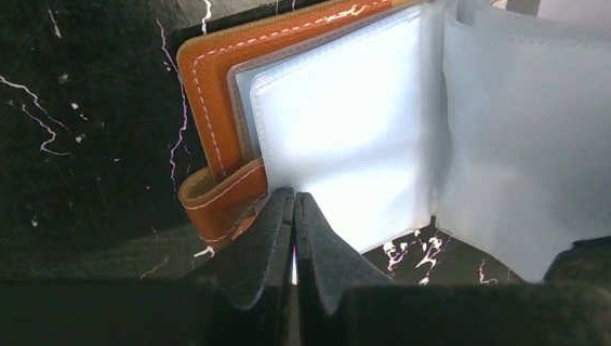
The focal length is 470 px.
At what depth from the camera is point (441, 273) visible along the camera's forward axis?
0.24 m

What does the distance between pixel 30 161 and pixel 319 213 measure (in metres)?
0.07

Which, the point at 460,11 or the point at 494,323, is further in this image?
the point at 460,11

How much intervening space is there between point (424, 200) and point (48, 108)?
12.6 centimetres

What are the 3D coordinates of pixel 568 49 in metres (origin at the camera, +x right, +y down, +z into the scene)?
(0.060, -0.028, 0.106)

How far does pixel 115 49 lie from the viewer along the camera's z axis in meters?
0.10

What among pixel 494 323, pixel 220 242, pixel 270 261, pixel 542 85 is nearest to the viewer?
pixel 494 323

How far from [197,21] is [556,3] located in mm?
108

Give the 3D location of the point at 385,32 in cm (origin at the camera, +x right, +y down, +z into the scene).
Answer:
(2.1, -3.7, 12.3)

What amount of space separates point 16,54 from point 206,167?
0.06 m

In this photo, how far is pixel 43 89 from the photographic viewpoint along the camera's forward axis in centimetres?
10.4

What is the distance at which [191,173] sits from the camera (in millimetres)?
137

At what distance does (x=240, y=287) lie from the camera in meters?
0.08

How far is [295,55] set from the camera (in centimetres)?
11.8

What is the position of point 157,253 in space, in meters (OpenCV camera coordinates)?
(-0.047, 0.026, 0.151)

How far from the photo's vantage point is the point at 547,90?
4.43 inches

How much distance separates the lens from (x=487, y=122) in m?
0.13

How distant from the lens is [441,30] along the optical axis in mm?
131

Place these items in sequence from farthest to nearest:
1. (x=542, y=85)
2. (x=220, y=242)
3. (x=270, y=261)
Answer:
(x=220, y=242) → (x=542, y=85) → (x=270, y=261)

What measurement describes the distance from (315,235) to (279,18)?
0.176ft

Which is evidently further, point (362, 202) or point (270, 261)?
point (362, 202)

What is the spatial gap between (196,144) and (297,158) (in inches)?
1.13
